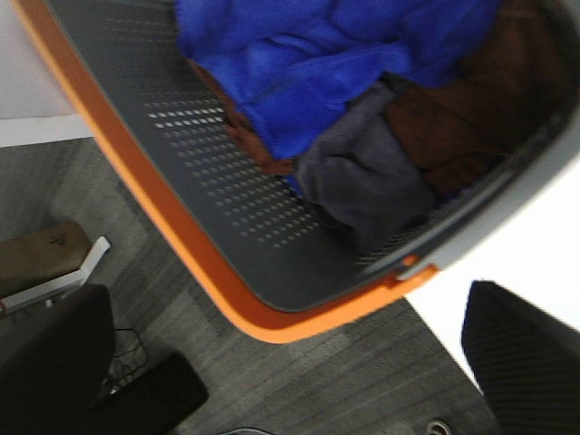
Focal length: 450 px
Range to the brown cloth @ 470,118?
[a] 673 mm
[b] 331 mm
[b]
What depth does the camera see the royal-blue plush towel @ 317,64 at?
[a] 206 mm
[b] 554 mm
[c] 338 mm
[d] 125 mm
[c]
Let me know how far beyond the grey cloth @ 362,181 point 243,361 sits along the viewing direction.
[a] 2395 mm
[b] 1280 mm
[b]
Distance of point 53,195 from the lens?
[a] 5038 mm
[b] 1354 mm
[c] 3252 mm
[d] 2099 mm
[d]
